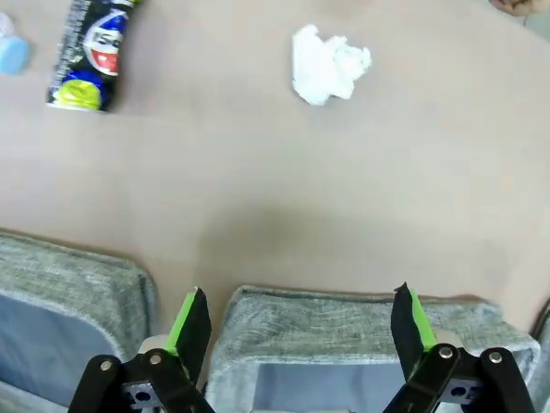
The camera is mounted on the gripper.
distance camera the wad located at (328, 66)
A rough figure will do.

219 millimetres

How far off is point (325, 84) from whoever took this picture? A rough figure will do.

222 millimetres

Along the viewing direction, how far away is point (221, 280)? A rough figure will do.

260 millimetres

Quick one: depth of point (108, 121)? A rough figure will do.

233 millimetres

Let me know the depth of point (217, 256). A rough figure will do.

257 millimetres

